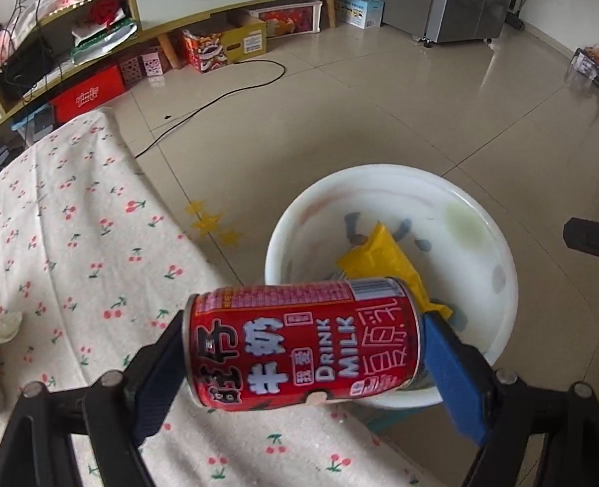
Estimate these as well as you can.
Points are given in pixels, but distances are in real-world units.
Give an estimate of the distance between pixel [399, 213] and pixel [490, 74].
roughly 1326 mm
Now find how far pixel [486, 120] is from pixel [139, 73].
roughly 1255 mm
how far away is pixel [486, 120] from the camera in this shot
roughly 828 mm
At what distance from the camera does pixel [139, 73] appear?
roughly 908 mm
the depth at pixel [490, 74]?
roughly 1053 mm
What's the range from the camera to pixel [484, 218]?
roughly 216 mm
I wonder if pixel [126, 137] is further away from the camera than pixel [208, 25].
no
